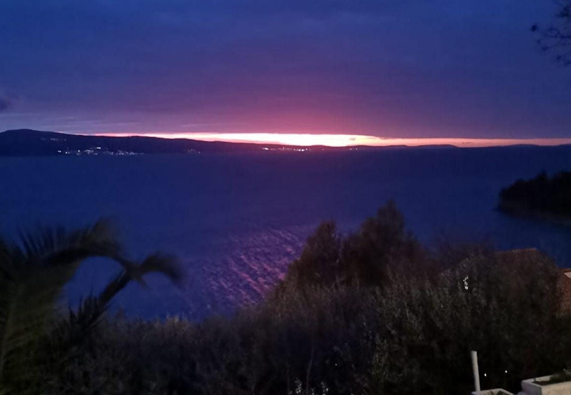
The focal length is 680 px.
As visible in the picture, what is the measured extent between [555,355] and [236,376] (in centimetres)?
264

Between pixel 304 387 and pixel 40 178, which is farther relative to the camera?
pixel 40 178

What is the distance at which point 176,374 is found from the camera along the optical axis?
5.48 meters

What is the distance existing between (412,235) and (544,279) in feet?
46.3

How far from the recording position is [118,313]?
21.4 feet

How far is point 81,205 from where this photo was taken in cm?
4590

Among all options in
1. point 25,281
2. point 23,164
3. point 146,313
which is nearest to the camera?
point 25,281

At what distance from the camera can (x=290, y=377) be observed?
572cm

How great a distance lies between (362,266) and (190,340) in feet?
44.8

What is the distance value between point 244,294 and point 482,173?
47756mm

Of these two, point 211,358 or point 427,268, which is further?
point 427,268

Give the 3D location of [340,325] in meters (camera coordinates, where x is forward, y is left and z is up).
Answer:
(6.20, -0.50, -1.17)

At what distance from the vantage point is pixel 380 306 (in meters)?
5.93

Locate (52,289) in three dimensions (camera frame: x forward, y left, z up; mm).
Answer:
(5192, 1785, -702)

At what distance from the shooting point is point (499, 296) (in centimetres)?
594

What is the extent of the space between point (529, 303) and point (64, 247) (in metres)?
3.96

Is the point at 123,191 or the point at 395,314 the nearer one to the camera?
the point at 395,314

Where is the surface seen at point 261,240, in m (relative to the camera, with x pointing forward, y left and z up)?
(41.39, 1.48, -2.65)

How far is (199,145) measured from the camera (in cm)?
5109

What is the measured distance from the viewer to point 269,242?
132 feet

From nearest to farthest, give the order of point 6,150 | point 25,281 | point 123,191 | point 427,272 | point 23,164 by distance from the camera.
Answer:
point 25,281 → point 427,272 → point 6,150 → point 23,164 → point 123,191

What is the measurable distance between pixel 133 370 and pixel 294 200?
187 feet

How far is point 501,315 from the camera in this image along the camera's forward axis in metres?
5.63
